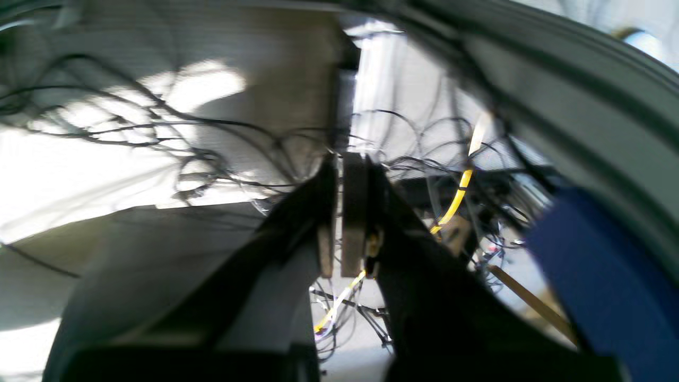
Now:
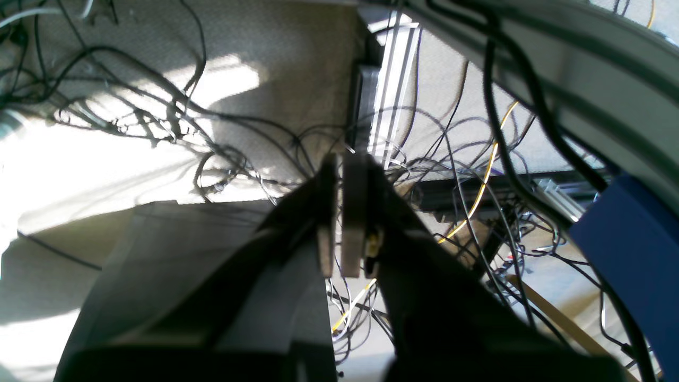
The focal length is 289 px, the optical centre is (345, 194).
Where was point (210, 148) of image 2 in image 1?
[189, 153]
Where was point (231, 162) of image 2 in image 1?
[211, 165]
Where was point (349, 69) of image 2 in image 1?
[329, 73]
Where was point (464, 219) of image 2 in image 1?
[446, 215]
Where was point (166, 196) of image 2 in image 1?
[145, 201]
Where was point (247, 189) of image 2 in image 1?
[229, 192]
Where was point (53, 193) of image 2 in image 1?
[29, 202]
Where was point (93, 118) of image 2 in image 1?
[65, 125]
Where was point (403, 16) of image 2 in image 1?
[378, 21]
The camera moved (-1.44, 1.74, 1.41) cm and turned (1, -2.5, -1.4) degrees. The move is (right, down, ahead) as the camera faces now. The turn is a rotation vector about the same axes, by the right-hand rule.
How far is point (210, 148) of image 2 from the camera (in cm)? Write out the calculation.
Match in image 1: (189, 153)
Lens distortion: small
Corrected for the turn = (189, 153) rotated by (-1, 2.5, 1.4) degrees = (206, 155)
Disparity in y = 155 - 148 = 7 px, too small to triangulate
Depth ≈ 81.6 cm
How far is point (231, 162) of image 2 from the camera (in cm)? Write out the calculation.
Match in image 1: (211, 165)
Lens distortion: small
Corrected for the turn = (211, 165) rotated by (-1, 2.5, 1.4) degrees = (227, 168)
Disparity in y = 168 - 162 = 6 px, too small to triangulate
Depth ≈ 84.8 cm
